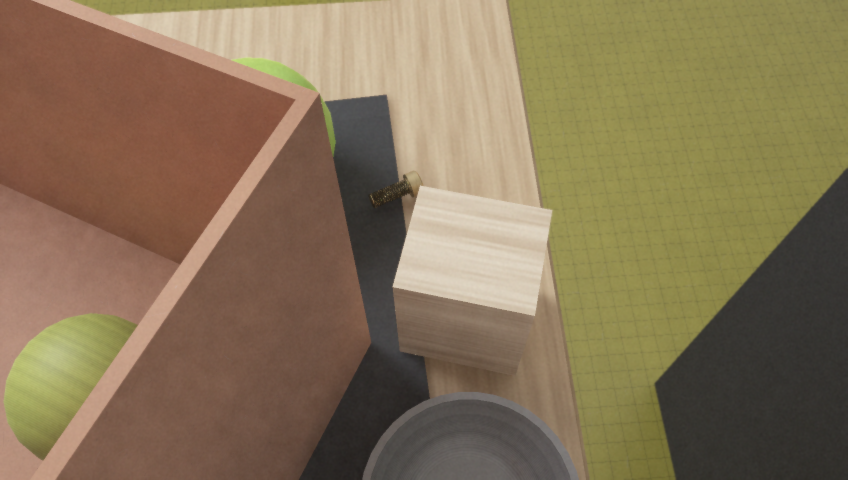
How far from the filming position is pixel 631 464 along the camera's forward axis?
1150 mm

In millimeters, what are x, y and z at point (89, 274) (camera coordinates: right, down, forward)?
(-156, 16, 337)

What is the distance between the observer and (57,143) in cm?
27.4

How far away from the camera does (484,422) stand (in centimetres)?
29.0

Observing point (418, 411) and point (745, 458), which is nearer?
point (418, 411)

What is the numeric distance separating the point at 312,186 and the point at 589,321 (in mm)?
1133

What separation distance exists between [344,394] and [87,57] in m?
0.172

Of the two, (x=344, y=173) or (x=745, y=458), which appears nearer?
(x=344, y=173)

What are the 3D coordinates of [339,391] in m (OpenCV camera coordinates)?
(-0.035, 0.064, 0.303)

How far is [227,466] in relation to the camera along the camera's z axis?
0.695ft

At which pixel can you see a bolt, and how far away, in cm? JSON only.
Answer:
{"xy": [397, 190], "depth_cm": 35.1}

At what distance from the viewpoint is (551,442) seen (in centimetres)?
27.5

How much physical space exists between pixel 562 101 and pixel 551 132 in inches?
3.35

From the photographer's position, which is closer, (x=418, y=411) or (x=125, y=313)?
(x=418, y=411)

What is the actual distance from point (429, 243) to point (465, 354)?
0.201 ft

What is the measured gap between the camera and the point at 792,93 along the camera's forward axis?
150.7cm

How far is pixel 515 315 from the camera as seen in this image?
0.259 m

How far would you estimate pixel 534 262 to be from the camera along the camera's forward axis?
265 mm
